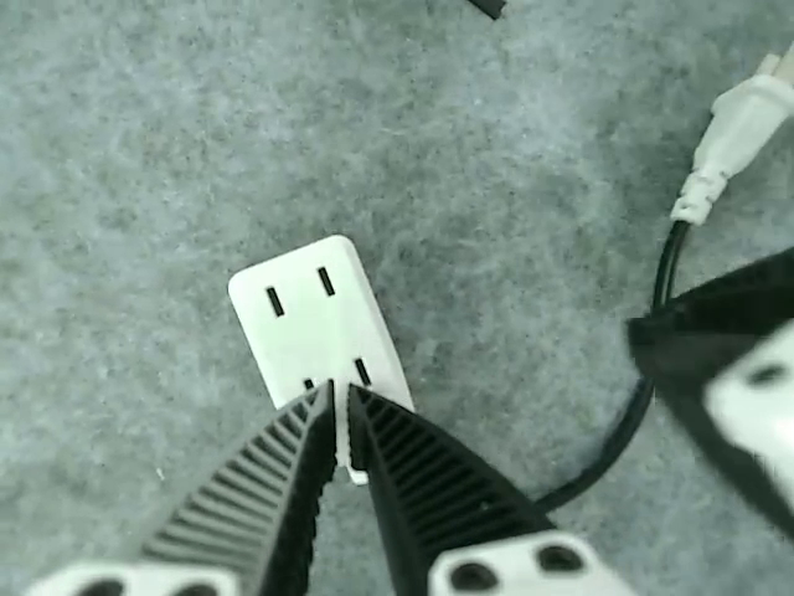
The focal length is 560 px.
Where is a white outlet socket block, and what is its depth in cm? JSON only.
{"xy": [293, 342], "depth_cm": 12.3}
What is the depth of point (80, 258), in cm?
11.6
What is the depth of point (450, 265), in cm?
12.4
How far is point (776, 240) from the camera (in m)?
0.13
